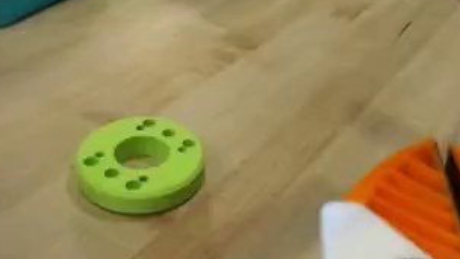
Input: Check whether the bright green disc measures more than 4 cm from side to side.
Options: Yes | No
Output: Yes
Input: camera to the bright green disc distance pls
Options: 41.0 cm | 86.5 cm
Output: 41.0 cm
